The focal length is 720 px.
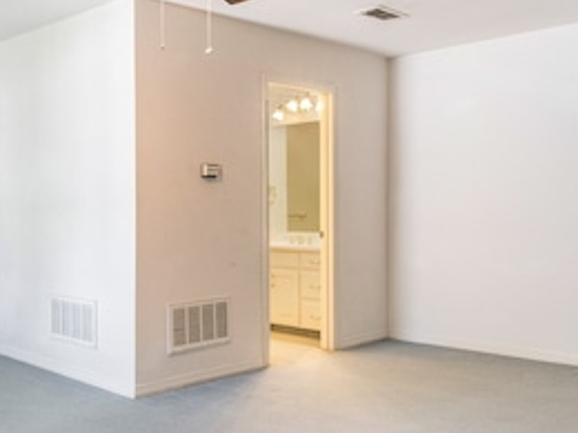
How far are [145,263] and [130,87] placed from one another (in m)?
1.15

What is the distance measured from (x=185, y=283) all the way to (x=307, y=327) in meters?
2.25

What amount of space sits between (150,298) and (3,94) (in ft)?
7.64

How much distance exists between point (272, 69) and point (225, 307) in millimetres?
1855

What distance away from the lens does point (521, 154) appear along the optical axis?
619 cm

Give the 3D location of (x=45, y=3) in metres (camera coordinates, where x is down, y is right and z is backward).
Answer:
(-1.42, -1.62, -4.58)

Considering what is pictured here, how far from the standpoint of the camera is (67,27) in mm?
5034

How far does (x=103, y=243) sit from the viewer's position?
477 cm

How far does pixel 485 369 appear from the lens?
5684mm

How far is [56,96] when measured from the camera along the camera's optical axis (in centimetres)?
514

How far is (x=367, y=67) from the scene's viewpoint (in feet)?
21.7

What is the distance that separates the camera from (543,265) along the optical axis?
6.09m

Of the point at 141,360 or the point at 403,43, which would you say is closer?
the point at 141,360

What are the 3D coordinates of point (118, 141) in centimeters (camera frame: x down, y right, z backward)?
(-50, -114, -466)

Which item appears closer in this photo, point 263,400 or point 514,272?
point 263,400

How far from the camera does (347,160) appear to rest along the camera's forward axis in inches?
253

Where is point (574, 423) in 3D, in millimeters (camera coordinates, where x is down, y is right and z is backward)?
(1164, 1561, -4393)

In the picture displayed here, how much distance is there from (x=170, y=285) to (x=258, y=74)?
177 cm

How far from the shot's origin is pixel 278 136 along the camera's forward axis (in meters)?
8.06

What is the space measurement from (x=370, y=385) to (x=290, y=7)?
8.66 ft
